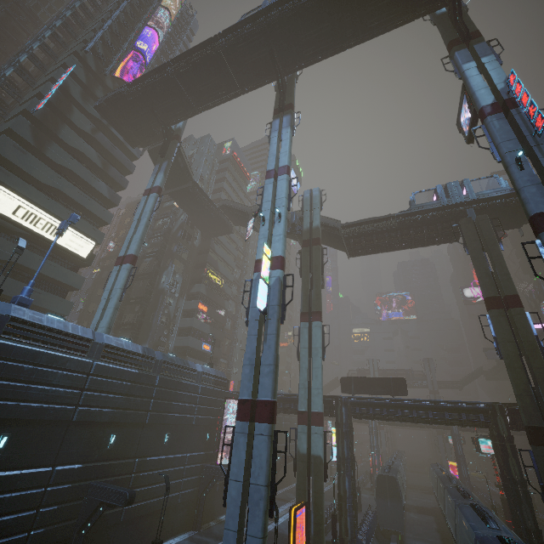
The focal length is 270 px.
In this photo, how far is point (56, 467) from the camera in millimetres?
16000

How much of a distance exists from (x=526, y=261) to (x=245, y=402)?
7999 cm

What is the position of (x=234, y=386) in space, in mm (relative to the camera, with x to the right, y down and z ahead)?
(-7879, 23813, 56656)

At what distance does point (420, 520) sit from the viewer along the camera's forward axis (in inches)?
1448

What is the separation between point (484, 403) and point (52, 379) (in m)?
34.2

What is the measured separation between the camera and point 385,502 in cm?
2977

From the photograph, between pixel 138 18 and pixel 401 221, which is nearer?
pixel 401 221

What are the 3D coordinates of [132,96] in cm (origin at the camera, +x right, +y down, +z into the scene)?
(-1640, -2059, 3191)

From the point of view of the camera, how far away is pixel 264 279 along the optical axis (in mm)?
17172

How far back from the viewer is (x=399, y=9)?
23.5 metres

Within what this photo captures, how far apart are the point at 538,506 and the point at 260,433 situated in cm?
6360

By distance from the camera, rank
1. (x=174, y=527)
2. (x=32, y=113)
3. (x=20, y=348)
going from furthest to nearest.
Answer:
(x=32, y=113) → (x=174, y=527) → (x=20, y=348)

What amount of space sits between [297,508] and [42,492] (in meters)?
14.4

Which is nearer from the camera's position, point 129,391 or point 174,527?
point 129,391

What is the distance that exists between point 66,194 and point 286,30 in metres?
28.0

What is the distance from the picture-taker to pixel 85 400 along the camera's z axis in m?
17.8

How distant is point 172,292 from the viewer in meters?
41.2

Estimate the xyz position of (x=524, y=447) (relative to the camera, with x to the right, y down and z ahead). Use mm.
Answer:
(49108, 34202, 53000)

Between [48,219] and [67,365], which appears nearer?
[67,365]

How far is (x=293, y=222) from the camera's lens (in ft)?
112

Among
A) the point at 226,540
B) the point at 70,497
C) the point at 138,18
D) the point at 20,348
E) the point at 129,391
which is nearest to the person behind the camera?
the point at 226,540

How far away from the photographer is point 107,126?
35.5 m

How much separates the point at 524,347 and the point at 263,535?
2076cm
